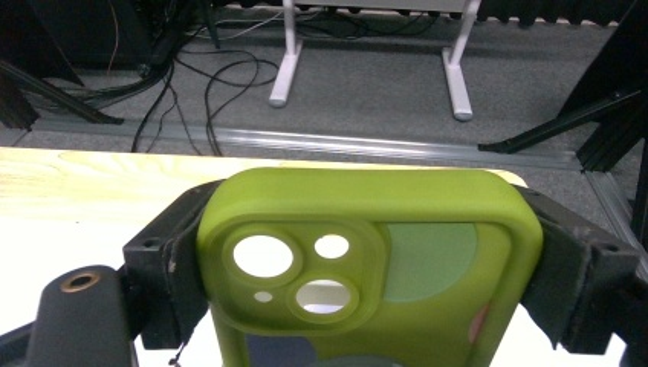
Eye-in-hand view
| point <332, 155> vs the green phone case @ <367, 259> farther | point <332, 155> |
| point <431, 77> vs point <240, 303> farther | point <431, 77> |
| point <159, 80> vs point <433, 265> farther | point <159, 80> |
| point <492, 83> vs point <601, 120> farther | point <492, 83> |
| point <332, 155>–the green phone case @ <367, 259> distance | 115.2 centimeters |
